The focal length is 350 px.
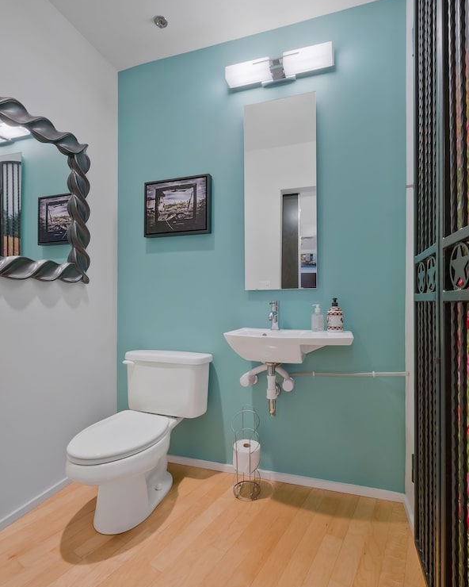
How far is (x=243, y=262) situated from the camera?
2.08m

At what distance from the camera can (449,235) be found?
3.16 feet

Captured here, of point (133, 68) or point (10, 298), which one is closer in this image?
point (10, 298)

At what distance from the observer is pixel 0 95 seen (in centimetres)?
165

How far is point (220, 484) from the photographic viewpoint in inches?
77.8

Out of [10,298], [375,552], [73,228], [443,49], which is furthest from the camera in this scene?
[73,228]

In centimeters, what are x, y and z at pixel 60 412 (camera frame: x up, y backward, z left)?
(-67, -196, 97)

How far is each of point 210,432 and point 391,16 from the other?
2.53 m

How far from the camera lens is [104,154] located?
7.57 ft

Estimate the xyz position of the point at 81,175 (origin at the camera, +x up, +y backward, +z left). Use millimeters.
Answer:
(696, -2066, 905)

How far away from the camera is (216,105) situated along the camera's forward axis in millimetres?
2146

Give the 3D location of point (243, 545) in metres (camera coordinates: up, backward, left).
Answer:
(-1.09, -1.49, -0.04)

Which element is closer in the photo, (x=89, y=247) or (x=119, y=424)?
(x=119, y=424)

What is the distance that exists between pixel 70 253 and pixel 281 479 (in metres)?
1.78

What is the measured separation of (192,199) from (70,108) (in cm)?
87

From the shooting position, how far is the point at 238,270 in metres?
2.09

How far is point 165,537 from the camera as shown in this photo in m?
1.54

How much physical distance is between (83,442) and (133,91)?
7.20 feet

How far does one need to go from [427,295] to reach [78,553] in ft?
5.65

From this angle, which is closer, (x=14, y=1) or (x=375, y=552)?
(x=375, y=552)

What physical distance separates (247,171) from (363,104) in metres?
0.71

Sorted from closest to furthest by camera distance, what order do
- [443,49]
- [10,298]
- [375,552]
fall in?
1. [443,49]
2. [375,552]
3. [10,298]

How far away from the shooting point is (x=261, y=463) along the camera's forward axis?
202 cm
